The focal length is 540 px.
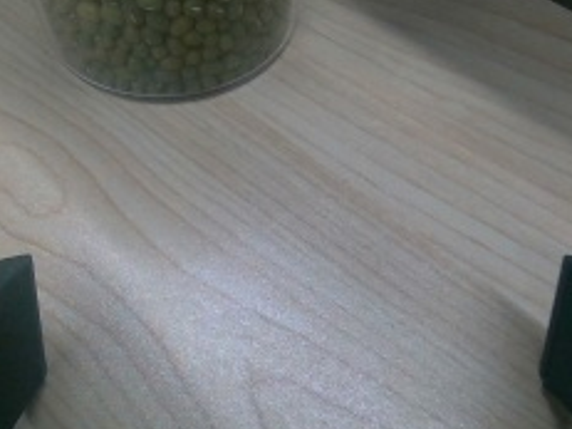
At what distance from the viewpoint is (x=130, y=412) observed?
8.4 centimetres

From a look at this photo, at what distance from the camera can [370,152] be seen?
0.114 meters

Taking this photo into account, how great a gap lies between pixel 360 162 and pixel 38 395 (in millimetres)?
74

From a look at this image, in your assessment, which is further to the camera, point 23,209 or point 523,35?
point 523,35

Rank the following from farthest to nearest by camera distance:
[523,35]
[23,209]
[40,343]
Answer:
[523,35] → [23,209] → [40,343]

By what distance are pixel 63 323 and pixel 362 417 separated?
0.053 meters

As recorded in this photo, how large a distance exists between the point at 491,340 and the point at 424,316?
0.012 meters

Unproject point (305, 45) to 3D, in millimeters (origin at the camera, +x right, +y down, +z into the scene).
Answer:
(4, -39, 129)

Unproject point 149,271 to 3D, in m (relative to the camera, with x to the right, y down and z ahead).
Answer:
(-0.025, 0.010, 0.097)

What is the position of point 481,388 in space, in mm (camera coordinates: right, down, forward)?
(32, 29, 90)

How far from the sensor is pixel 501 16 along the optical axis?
0.138 meters

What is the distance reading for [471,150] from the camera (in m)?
0.116

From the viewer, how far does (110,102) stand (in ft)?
0.384

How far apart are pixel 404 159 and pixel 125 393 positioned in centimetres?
7.1

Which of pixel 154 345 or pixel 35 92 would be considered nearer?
pixel 154 345

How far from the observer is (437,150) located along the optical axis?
11.5cm

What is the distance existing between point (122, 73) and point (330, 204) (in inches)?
2.03

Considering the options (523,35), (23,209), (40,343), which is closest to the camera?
(40,343)

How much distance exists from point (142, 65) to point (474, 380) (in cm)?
8.6

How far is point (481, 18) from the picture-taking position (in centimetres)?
13.7

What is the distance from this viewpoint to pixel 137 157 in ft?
0.361

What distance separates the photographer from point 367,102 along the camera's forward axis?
0.121 metres

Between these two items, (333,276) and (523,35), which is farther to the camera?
(523,35)
